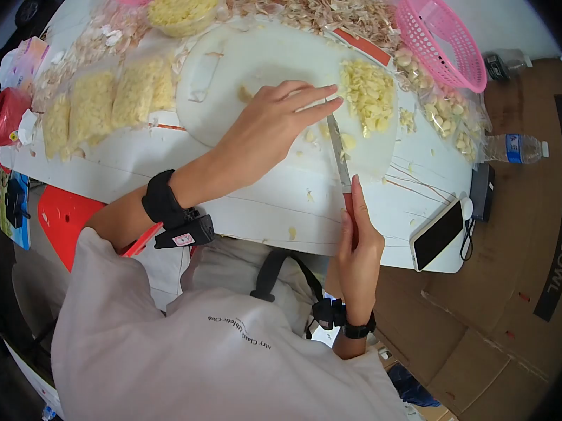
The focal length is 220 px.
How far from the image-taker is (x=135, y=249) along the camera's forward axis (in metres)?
0.199

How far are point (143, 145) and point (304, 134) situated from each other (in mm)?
209

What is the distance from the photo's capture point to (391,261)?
0.346 m

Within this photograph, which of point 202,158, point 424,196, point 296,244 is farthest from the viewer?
point 424,196

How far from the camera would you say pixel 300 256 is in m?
0.436

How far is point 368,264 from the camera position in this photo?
0.233 m

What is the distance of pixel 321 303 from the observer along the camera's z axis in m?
0.293

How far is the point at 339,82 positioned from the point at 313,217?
19.8 cm

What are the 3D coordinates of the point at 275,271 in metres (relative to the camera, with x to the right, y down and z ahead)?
(-0.009, 0.102, 0.352)

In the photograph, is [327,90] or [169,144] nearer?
[327,90]

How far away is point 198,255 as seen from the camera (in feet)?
1.303

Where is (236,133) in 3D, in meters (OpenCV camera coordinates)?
(-0.042, -0.074, 0.193)

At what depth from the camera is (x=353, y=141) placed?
27.5 cm

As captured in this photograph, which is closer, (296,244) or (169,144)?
(169,144)

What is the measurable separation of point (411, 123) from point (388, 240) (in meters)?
0.202

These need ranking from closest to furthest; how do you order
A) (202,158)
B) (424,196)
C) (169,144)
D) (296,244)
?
(202,158) → (169,144) → (296,244) → (424,196)

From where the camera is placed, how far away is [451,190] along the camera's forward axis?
1.119ft

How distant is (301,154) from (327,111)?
2.94 inches

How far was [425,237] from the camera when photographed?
32.3 cm

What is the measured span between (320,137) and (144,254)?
1.079m

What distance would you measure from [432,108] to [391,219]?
0.220 meters

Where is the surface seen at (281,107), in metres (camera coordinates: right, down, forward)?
(0.001, -0.098, 0.187)

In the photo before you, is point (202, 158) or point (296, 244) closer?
point (202, 158)
